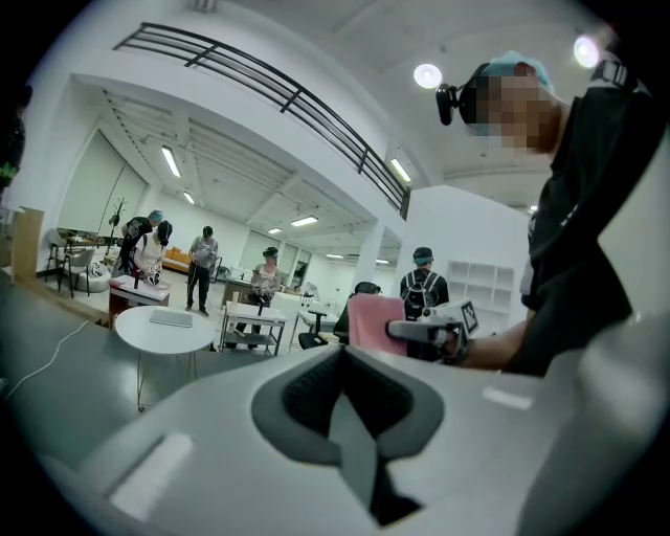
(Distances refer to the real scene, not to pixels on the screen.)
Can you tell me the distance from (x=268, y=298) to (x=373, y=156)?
3.301m

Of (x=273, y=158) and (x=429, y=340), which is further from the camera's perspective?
(x=273, y=158)

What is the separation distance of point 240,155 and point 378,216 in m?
2.688

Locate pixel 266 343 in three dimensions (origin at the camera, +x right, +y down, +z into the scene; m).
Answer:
(-0.921, 0.979, 1.773)

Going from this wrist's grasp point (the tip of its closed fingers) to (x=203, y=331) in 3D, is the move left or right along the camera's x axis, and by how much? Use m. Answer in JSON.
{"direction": "left", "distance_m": 0.710}

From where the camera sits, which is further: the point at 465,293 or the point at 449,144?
the point at 449,144

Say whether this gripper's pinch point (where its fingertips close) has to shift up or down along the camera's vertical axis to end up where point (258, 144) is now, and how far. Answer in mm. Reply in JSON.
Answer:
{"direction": "up", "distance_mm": 1542}

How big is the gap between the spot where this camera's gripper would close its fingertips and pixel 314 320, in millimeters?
2228

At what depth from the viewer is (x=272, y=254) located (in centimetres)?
226.4

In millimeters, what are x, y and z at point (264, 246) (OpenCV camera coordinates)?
(-3329, -899, 6577)

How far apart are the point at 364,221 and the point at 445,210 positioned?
71.33 inches

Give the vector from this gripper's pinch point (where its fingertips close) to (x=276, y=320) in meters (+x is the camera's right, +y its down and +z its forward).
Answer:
(-0.787, 0.625, 1.724)

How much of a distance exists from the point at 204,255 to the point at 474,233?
16.363 ft

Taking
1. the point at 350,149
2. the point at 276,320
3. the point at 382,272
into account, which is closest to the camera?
the point at 276,320

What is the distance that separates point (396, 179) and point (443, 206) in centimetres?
127.8

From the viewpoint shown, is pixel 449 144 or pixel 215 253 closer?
pixel 215 253

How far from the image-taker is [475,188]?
13.649 ft

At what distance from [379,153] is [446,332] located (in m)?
4.059

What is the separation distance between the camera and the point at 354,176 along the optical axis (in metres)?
2.313

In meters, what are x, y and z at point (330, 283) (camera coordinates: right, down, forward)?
(-0.409, 0.753, 7.126)

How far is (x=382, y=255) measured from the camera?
539.6 centimetres

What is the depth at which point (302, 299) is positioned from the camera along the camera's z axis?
4.730 meters

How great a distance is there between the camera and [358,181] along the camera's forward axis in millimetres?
2387

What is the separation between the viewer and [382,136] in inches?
125.31

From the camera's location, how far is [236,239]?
587.4cm

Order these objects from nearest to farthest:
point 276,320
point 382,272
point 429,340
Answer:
point 429,340
point 276,320
point 382,272

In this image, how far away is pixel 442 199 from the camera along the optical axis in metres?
2.823
